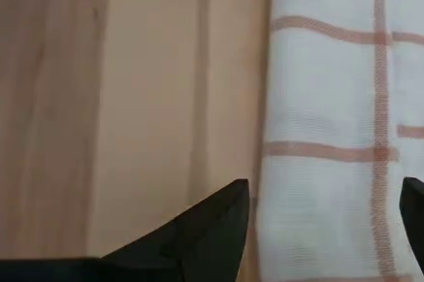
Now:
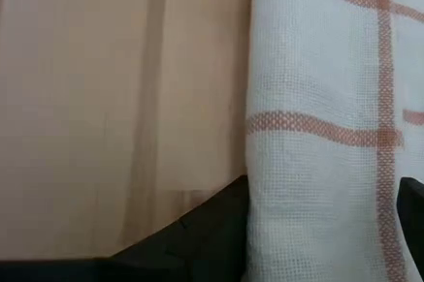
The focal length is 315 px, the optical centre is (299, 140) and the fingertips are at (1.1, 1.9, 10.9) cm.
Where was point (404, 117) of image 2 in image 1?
[401, 134]
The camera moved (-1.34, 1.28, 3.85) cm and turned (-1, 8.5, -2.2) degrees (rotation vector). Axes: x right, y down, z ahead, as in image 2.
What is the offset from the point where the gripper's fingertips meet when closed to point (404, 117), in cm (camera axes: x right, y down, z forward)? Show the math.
Same point in image 1: (401, 134)
Lens distortion: small
With the camera's turn undone = (401, 134) rotated by (1, -8.5, 2.2) degrees = (352, 132)
Parallax in x = 352 - 404 = -52 px
Pixels from centre = 352 - 299 = 53 px
Depth = (focal length × move right - pixels from centre × move ahead) / parallax = (315 × (-1.34) - 53 × 3.85) / (-52) = (-422.1 - 204.05) / (-52) = -626.15 / (-52) = 12.0 cm
Right of the camera = (x - centre x) × depth / focal length = (404 - 299) × 12.0 / 315 = 4.0 cm
Down from the camera = (y - centre y) × depth / focal length = (117 - 140) × 12.0 / 315 = -0.9 cm
Offset = (right, down, depth) - fingertips = (4.0, -0.9, 12.0) - (1.1, 1.9, 10.9) = (2.9, -2.8, 1.1) cm
Between the fingers? no
